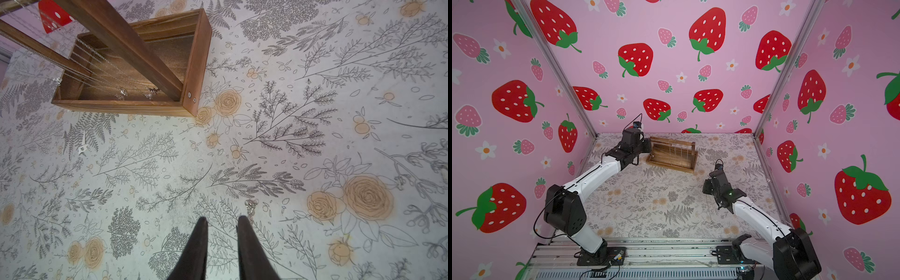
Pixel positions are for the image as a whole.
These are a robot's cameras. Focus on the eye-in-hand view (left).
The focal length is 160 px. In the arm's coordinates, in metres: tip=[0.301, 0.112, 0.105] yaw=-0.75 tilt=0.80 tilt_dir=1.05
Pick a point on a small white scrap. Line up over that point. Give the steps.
Small white scrap: at (83, 145)
Spot straight below the gripper: (239, 207)
Offset right in the image ≈ -0.265 m
Offset up in the image ≈ 0.082 m
Image right, in the arm's axes = (cos(yaw), sin(yaw)) = (cos(-0.75), sin(-0.75)) = (0.732, -0.682)
Image up, in the arm's axes = (-sin(yaw), cos(yaw)) = (0.682, 0.732)
Move = offset right * image right + offset up * image up = -0.265 * (0.732, -0.682) + 0.082 * (0.682, 0.732) = (-0.138, 0.241) m
Goal = tip + move = (0.301, 0.112) + (-0.138, 0.241) = (0.163, 0.353) m
Length of the move = sqrt((-0.138)^2 + 0.241^2) = 0.278 m
Lined up before the move (within 0.02 m)? 0.278 >= 0.02, so no
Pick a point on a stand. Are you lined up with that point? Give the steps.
Stand: at (191, 72)
Spot straight below the gripper: (239, 207)
Offset right in the image ≈ -0.057 m
Offset up in the image ≈ 0.159 m
Image right, in the arm's axes = (cos(yaw), sin(yaw)) = (cos(-0.75), sin(-0.75)) = (0.732, -0.682)
Image up, in the arm's axes = (-sin(yaw), cos(yaw)) = (0.682, 0.732)
Move = offset right * image right + offset up * image up = -0.057 * (0.732, -0.682) + 0.159 * (0.682, 0.732) = (0.067, 0.155) m
Goal = tip + move = (0.301, 0.112) + (0.067, 0.155) = (0.368, 0.267) m
Length of the move = sqrt(0.067^2 + 0.155^2) = 0.169 m
Lined up (within 0.02 m)? 0.169 >= 0.02, so no
